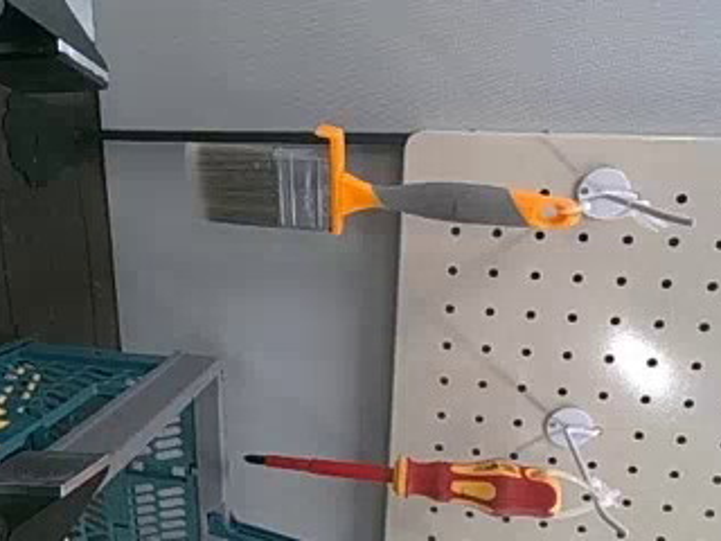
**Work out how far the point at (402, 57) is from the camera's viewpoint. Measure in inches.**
14.2 in or so.

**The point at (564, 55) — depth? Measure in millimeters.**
It's about 343 mm away.

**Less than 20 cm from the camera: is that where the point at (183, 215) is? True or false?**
False

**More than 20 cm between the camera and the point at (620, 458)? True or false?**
True

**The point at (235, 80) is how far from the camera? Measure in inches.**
Roughly 15.0 in.

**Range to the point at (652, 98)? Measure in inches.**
Roughly 13.4 in from the viewpoint.

